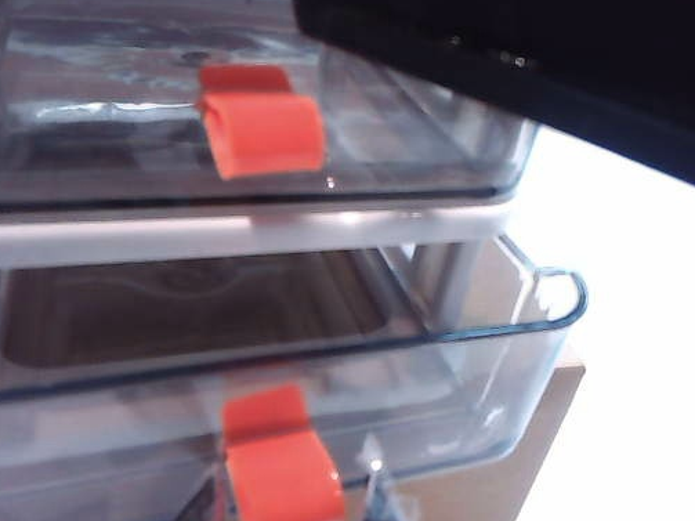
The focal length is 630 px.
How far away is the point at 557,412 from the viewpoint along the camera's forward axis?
0.644 ft

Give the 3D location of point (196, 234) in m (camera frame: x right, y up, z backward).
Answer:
(-0.027, 0.005, -0.114)

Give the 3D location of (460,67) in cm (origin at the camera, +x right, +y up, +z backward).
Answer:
(1.6, 2.8, -9.0)

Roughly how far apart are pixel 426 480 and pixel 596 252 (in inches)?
11.11

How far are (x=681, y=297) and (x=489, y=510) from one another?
249 mm

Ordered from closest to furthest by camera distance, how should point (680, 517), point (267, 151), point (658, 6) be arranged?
1. point (658, 6)
2. point (267, 151)
3. point (680, 517)

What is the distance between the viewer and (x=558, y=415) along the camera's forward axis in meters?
0.197

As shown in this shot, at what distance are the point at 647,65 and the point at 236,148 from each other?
0.058 m

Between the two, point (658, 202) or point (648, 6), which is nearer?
point (648, 6)

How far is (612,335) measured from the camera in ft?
1.157

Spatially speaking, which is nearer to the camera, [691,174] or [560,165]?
[691,174]

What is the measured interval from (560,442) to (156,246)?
0.228 metres

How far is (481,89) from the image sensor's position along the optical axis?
0.088 m

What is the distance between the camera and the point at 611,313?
0.371m

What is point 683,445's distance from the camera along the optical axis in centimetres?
29.0

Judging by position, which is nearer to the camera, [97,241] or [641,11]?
[641,11]

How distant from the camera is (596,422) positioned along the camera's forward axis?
29.5 centimetres

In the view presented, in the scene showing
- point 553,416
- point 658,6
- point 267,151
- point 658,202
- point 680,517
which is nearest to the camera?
point 658,6

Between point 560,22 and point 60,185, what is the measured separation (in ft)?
0.286

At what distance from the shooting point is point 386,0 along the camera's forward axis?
9.8 cm

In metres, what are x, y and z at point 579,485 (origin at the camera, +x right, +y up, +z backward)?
(0.097, -0.094, -0.263)

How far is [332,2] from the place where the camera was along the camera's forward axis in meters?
0.105

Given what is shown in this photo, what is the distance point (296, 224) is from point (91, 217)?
1.41 inches
